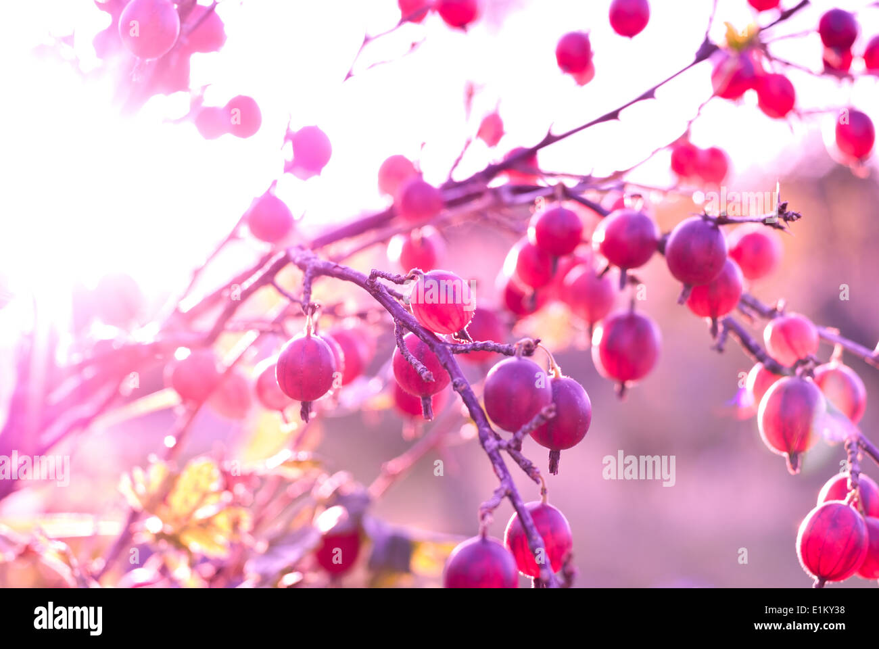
What does the magenta berry at [791, 418] measure across, in mm? Reply in plain English. To fit around the magenta berry at [791, 418], the fingers should spread 16 millimeters.
What's the real length of the magenta berry at [791, 418], longest dimension, in mm? Reply in plain English. A ruler laid along the magenta berry at [791, 418] would read about 23 millimeters.
As seen in the photo, which lies farther from the camera: the magenta berry at [791, 418] or the ripe gooseberry at [564, 418]? Reply in plain English. Of the magenta berry at [791, 418] and the ripe gooseberry at [564, 418], the camera is farther from the magenta berry.
What is the true length of the ripe gooseberry at [564, 418], not its size in pixels, in mm? Reply in plain English. The real-world length of the ripe gooseberry at [564, 418] comes to approximately 19 millimeters.
